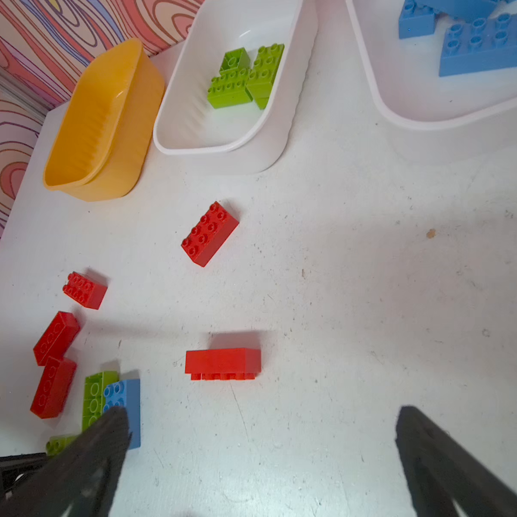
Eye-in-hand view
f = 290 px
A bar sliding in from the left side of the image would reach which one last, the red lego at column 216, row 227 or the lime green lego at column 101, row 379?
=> the red lego
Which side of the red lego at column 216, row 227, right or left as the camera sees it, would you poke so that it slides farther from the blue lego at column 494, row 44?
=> right
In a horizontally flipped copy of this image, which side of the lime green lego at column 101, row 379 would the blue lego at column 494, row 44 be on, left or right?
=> left
